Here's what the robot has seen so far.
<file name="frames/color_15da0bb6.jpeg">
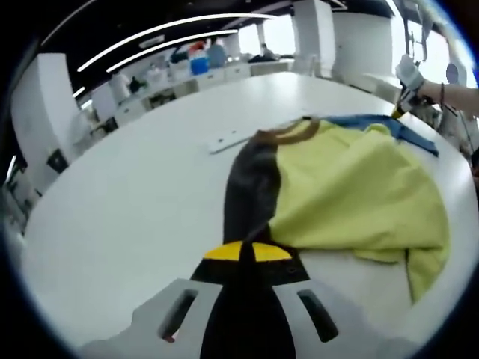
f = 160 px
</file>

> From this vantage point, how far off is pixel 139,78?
3833 millimeters
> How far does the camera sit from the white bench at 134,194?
215 millimeters
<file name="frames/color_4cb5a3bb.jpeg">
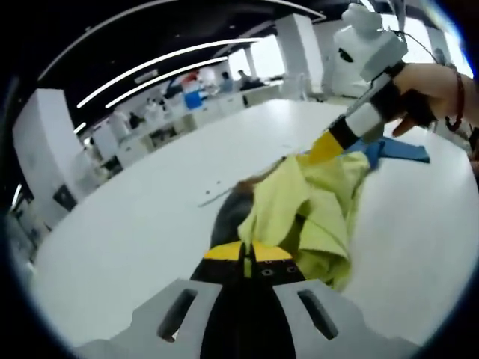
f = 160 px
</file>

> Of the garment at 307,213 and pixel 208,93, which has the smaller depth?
The garment at 307,213
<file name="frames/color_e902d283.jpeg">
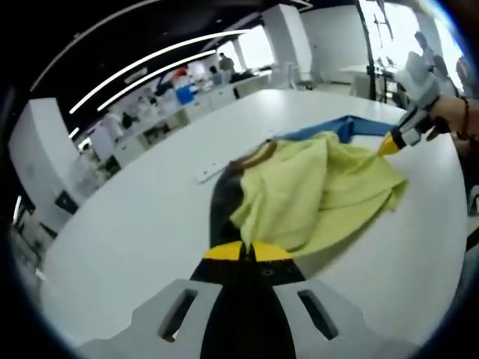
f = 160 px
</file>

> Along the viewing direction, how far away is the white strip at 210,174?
382 millimeters
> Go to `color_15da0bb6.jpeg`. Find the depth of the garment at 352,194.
126 millimeters
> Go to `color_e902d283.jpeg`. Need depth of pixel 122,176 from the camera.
613 millimeters
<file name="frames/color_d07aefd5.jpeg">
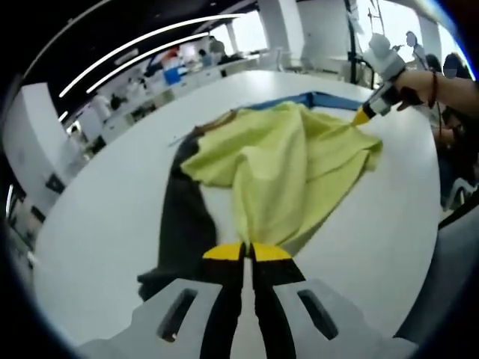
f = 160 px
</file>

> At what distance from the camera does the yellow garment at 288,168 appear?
181 millimeters
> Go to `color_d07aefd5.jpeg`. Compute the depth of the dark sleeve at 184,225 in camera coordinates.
193 millimeters
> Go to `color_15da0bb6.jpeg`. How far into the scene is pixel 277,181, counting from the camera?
177 millimeters
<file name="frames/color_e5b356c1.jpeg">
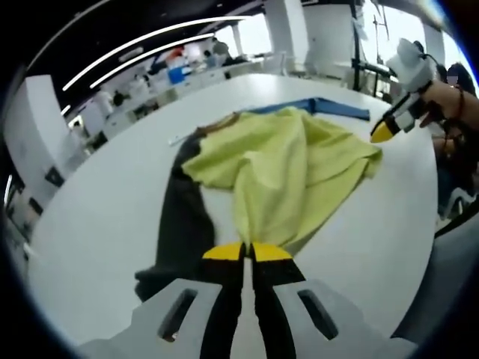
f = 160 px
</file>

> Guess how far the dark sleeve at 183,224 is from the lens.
194 millimeters
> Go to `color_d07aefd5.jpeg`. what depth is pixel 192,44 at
3926 millimeters
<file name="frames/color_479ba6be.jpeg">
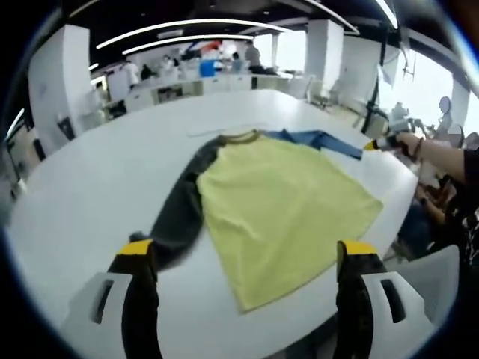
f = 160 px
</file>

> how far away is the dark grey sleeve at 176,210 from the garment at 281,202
195 millimeters
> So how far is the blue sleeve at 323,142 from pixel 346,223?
318 millimeters
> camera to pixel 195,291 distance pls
169 millimeters
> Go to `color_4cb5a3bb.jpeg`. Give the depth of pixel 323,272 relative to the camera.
115 millimeters
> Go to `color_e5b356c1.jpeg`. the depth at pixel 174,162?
313 millimeters
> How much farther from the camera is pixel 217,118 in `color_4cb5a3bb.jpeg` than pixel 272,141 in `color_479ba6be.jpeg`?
1637 millimeters
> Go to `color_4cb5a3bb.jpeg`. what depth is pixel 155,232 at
257 millimeters
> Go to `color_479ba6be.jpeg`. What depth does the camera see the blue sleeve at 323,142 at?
486 millimeters
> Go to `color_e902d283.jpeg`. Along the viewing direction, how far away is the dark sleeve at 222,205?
273 millimeters
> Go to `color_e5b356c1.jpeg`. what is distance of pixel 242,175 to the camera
175 millimeters
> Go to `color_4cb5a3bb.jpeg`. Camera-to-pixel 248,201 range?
259 millimeters
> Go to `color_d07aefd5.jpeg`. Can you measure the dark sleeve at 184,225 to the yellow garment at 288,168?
151 millimeters
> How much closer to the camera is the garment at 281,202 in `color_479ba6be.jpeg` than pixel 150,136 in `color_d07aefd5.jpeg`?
198 millimeters
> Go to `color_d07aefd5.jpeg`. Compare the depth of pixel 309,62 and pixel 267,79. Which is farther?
Pixel 309,62
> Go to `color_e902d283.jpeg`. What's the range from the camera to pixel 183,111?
1973 millimeters
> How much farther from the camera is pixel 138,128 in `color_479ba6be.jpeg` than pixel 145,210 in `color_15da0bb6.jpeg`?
391 millimeters
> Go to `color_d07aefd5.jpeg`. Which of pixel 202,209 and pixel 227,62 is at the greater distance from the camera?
Pixel 227,62
